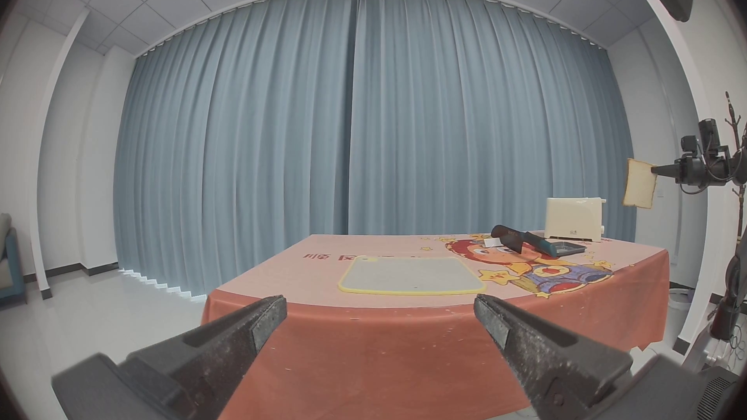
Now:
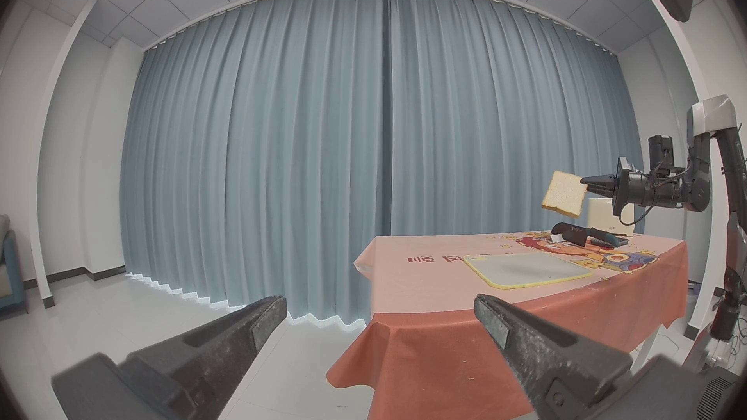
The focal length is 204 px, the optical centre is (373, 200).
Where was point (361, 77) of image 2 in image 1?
[324, 80]
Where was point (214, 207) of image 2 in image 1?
[192, 205]
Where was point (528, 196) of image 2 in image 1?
[497, 196]
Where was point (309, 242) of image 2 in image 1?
[274, 240]
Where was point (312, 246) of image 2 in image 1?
[276, 243]
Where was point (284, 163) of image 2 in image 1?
[253, 165]
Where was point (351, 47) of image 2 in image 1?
[317, 51]
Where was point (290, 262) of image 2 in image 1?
[257, 258]
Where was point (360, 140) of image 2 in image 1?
[320, 142]
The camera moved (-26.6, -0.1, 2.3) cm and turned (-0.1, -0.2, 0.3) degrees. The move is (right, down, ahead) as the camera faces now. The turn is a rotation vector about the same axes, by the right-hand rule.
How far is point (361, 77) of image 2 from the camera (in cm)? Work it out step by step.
In image 1: (324, 80)
Lens distortion: too large to triangulate
Depth by eye ≈ 130.2 cm
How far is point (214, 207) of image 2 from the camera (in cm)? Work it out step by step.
In image 1: (192, 205)
Lens distortion: too large to triangulate
Depth by eye ≈ 133.6 cm
